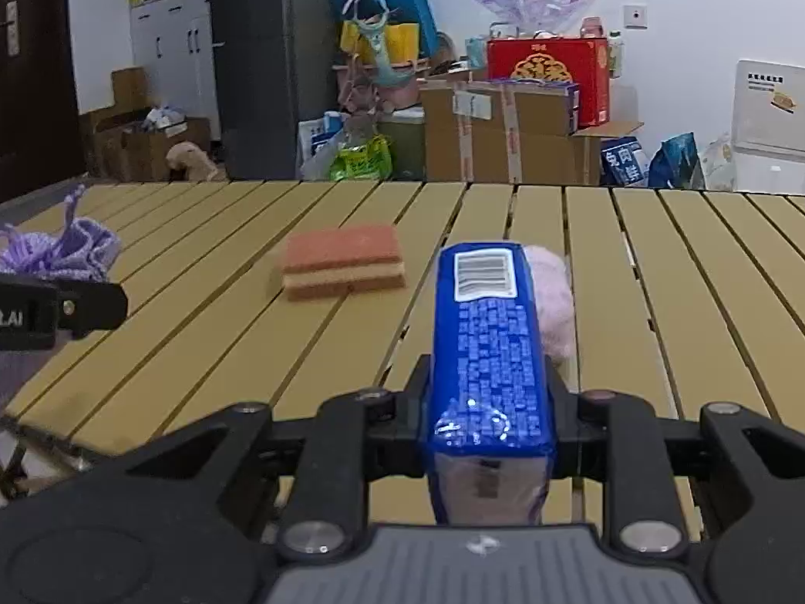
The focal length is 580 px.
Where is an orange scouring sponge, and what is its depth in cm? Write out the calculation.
Position in the image: (322, 263)
Edges: (280, 268), (401, 253)
Apparent size = sqrt((401 - 280)^2 + (268 - 253)^2) = 122 px
Actual size ≈ 10.0 cm
Distance from the camera = focal length * actual size / apparent size = 580 * 10.0 / 122 = 47.5 cm
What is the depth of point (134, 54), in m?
3.110
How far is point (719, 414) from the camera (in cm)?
8.5
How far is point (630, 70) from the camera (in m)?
2.099
